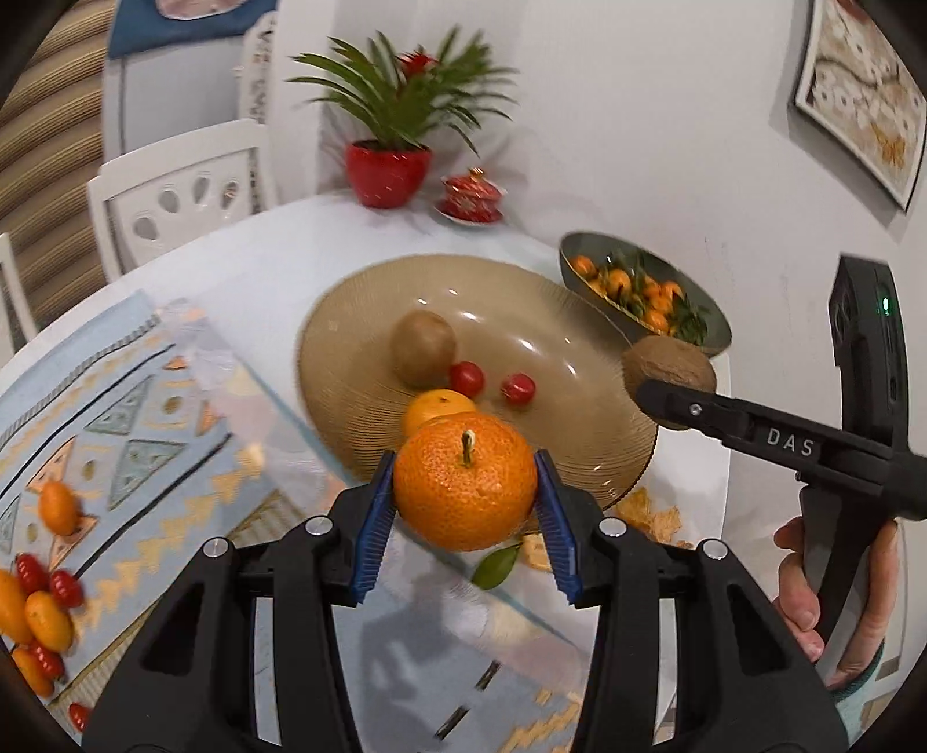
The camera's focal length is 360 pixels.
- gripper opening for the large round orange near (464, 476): 0.042 metres
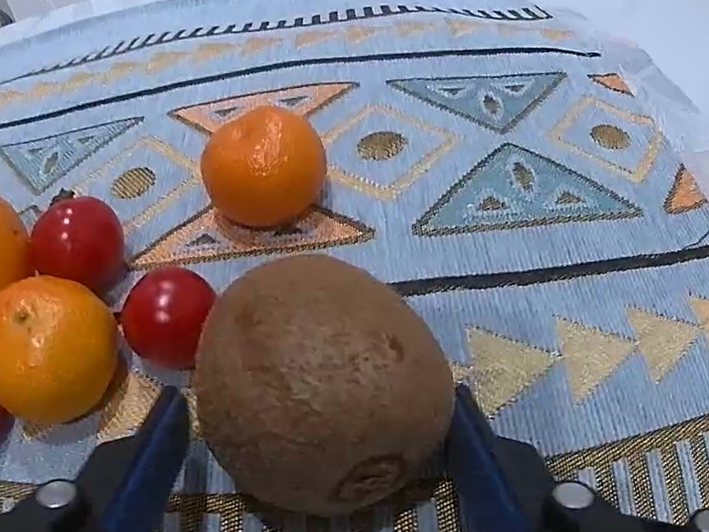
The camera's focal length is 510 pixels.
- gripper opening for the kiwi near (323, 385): 0.050 metres
